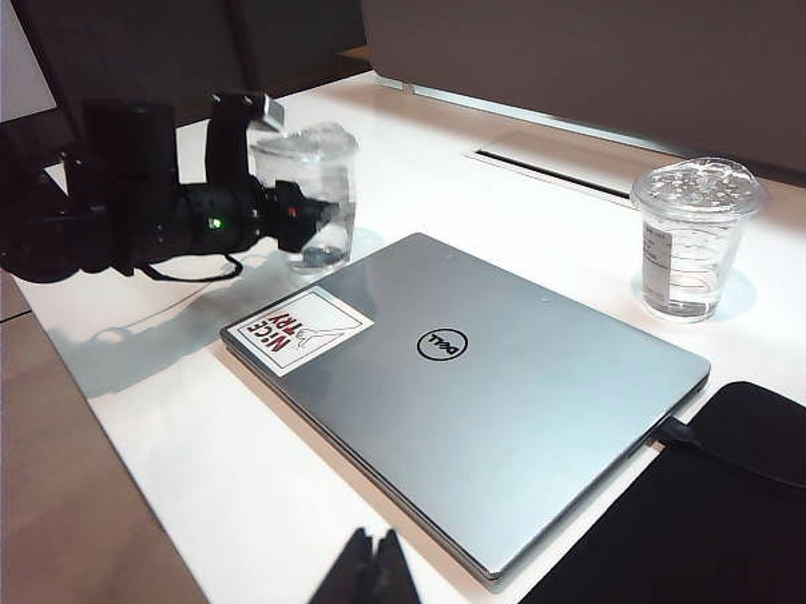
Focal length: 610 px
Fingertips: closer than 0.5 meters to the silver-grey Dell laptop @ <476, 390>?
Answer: Yes
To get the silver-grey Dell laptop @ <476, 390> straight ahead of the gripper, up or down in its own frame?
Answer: down
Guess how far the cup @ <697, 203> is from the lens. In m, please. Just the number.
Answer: 0.448
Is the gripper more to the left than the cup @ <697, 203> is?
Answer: Yes
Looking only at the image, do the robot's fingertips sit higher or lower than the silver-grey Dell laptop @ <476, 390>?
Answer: Lower
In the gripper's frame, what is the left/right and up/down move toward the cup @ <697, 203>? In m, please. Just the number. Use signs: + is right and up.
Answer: (0.193, -0.080)
